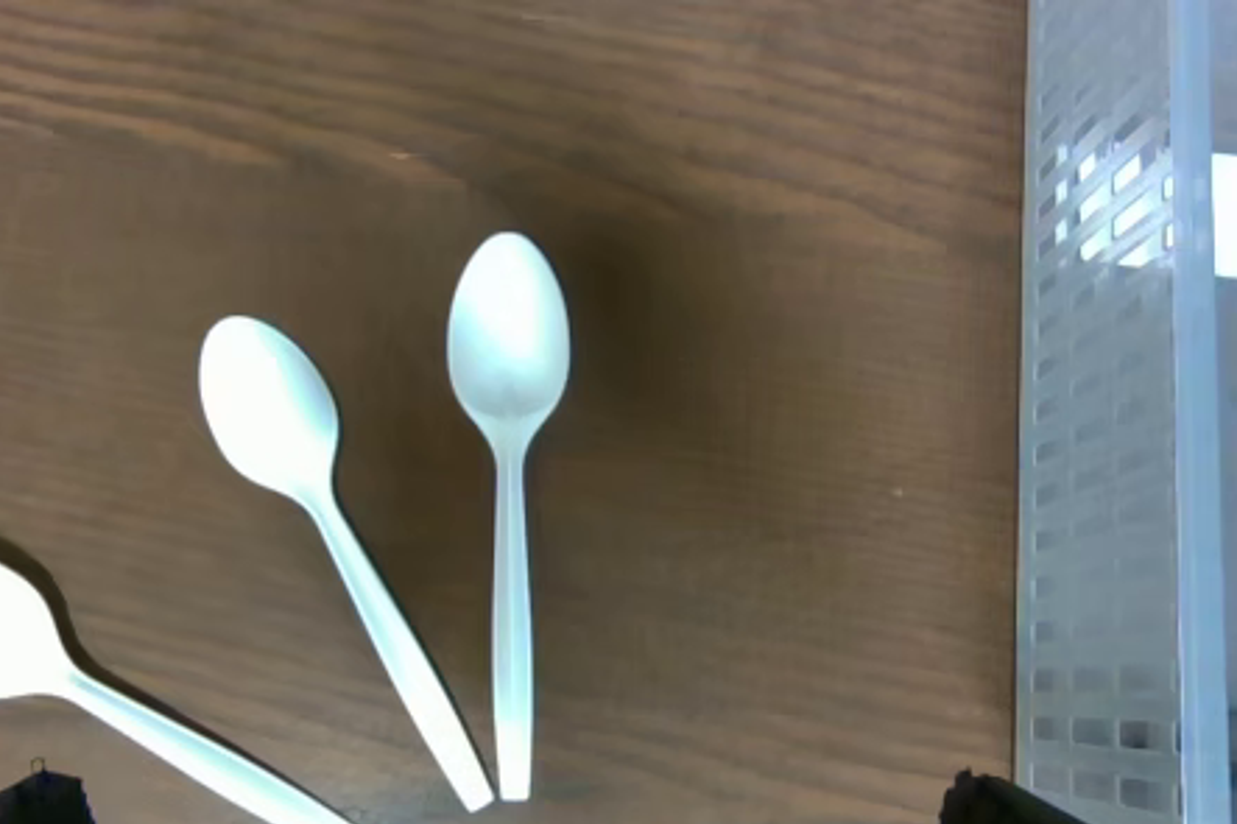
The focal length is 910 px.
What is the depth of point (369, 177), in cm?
29.7
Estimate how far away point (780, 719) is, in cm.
26.7
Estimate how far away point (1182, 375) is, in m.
0.201
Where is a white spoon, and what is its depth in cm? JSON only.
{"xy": [509, 317], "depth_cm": 27.9}
